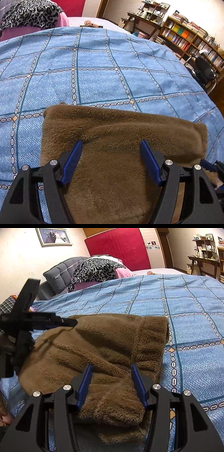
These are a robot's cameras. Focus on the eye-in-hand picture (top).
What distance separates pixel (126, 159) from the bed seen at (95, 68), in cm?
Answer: 26.2 centimeters or so.
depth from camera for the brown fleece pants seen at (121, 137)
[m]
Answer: Roughly 0.112 meters from the viewpoint.
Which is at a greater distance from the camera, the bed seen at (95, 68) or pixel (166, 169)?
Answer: The bed seen at (95, 68) is the more distant one.
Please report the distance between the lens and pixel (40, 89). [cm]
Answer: Close to 19.4 centimeters.
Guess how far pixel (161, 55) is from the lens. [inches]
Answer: It's about 20.5 inches away.
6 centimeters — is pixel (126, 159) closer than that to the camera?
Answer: no
